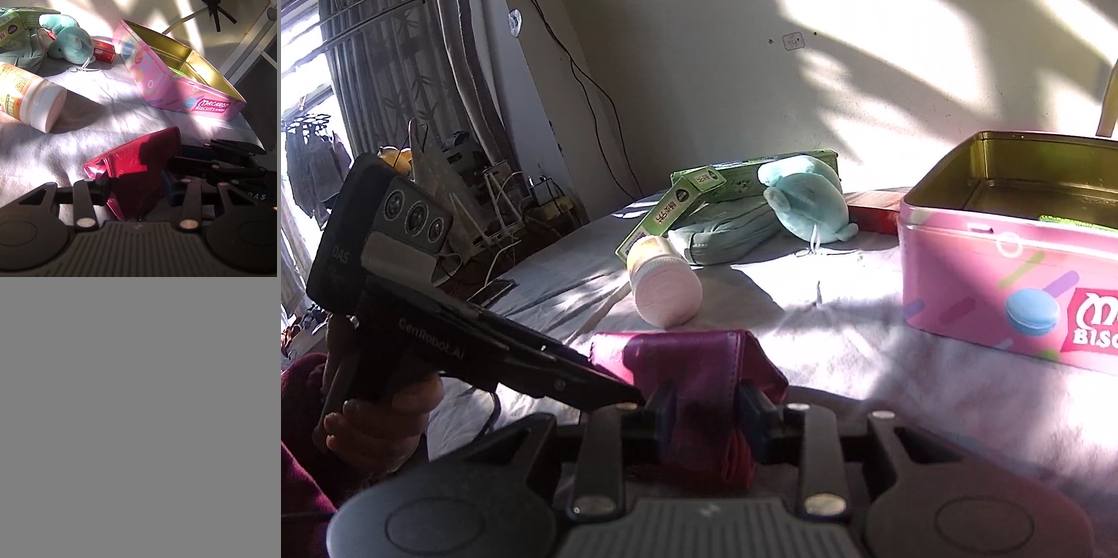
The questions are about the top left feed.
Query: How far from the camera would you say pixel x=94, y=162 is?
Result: The photo places pixel x=94, y=162 at a depth of 133 mm.
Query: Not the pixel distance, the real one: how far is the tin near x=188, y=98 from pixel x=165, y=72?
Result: Measured in 3D, the distance from the tin near x=188, y=98 to pixel x=165, y=72 is 75 mm.
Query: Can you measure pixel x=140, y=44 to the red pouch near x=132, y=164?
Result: The direct distance between pixel x=140, y=44 and the red pouch near x=132, y=164 works out to 264 mm.
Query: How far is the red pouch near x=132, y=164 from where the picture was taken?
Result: The z-distance from the camera to the red pouch near x=132, y=164 is 144 mm.
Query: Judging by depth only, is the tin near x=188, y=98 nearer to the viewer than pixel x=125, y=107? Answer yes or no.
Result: No.
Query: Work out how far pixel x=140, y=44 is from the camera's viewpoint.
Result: The range from the camera to pixel x=140, y=44 is 309 mm.
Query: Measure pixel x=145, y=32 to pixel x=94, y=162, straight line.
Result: Straight-line distance, pixel x=145, y=32 to pixel x=94, y=162: 489 mm.
